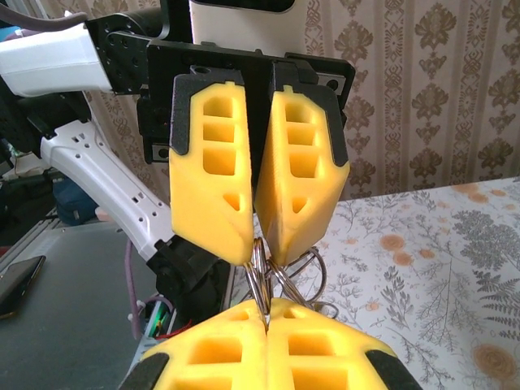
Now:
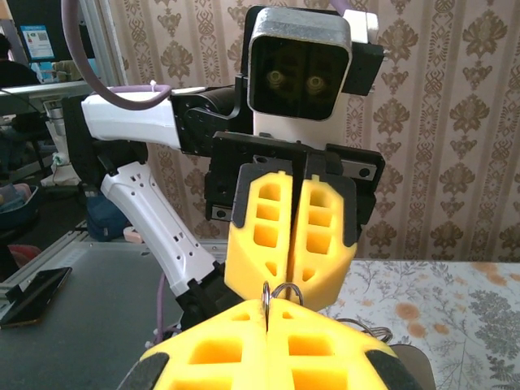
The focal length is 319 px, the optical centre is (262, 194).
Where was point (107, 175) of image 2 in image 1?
[44, 139]
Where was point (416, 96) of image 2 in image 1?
[377, 14]
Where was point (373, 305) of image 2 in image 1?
[357, 242]
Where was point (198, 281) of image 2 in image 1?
[167, 242]
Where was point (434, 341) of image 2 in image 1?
[420, 266]
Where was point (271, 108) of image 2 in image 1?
moved
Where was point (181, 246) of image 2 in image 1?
[142, 207]
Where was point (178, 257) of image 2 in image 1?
[140, 219]
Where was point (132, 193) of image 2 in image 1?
[77, 156]
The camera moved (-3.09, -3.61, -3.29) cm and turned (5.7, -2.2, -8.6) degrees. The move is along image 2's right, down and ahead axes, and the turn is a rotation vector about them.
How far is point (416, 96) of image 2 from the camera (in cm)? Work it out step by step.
Same point in image 1: (377, 14)
Lens distortion: small
With the camera's turn undone = (377, 14) rotated by (-5.7, 2.2, 8.6) degrees = (408, 70)
Disparity in y = 70 - 96 = -26 px
Pixels from centre = 70 - 194 = -124 px
Depth = (focal length · move down - pixels from centre · move ahead) / disparity = (319 · (-3.61) - (-124) · (-3.29)) / (-26) = (-1151.59 - 407.96) / (-26) = -1559.55 / (-26) = 60.0 cm
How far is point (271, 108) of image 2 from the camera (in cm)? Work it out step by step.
Same point in image 1: it moved, so can't triangulate
Depth ≈ 15.9 cm
